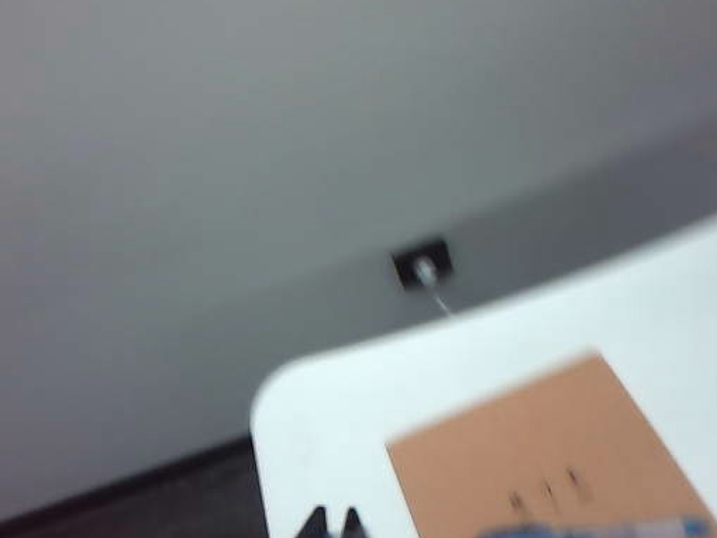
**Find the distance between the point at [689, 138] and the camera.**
Roughly 95.0 centimeters.

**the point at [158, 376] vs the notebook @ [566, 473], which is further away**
The point at [158, 376].

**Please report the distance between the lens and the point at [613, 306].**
Roughly 51.1 centimeters.

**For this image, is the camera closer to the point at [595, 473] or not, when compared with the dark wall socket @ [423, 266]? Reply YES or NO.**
YES.

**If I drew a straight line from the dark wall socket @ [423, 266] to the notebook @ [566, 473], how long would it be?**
Roughly 58.9 centimeters.

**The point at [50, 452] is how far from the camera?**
Roughly 112.0 centimeters.

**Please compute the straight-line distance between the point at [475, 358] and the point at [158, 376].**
Roughly 67.8 centimeters.

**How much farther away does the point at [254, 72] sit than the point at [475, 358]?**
Roughly 18.5 centimeters.

